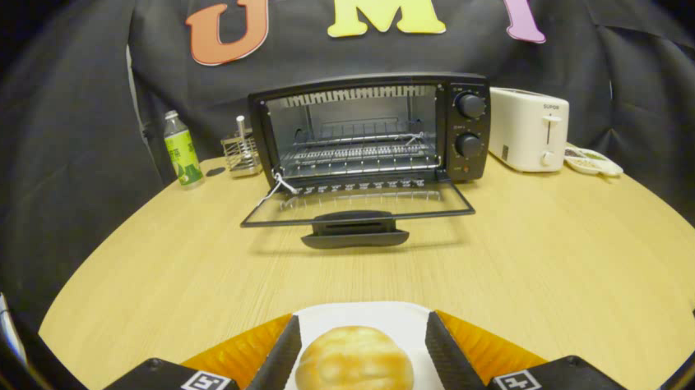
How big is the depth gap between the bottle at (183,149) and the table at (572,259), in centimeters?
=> 29.1cm.
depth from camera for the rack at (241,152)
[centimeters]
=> 53.6cm.
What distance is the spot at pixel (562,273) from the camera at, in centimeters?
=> 19.7cm.
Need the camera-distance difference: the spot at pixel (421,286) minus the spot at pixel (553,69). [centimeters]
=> -38.9cm.
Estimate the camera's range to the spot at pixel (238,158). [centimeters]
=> 54.2cm.
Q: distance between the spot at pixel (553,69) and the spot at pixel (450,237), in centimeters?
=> 87.7cm.
